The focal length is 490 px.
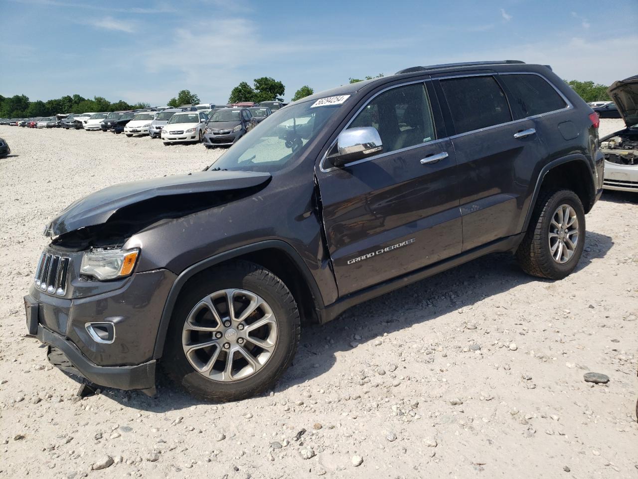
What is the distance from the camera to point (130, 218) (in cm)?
289

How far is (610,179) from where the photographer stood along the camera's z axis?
25.7 feet

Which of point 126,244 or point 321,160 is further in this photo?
point 321,160

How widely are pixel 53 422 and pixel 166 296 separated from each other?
1.13 meters

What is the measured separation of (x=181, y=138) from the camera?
73.2ft

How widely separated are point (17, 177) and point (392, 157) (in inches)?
611

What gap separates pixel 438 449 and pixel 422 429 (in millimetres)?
182

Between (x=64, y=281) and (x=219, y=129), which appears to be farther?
(x=219, y=129)

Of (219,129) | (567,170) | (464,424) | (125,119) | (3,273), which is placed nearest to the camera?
(464,424)

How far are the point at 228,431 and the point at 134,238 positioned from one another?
47.9 inches

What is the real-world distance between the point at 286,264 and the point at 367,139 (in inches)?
38.1

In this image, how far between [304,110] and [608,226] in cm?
474

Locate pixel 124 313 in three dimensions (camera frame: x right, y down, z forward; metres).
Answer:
(-1.06, 0.40, 2.67)

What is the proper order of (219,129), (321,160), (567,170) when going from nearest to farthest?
(321,160) < (567,170) < (219,129)

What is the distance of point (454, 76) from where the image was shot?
13.2ft

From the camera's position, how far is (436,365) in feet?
10.9

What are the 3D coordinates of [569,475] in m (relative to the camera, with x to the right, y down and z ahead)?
(1.16, 1.09, 2.26)

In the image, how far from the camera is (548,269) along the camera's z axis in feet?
14.6

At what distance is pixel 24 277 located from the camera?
5512 mm

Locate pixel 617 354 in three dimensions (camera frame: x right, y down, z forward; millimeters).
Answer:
(2023, 775, 3309)

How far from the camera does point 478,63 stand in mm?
4336

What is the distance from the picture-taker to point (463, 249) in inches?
155

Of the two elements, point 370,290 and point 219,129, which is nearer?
point 370,290
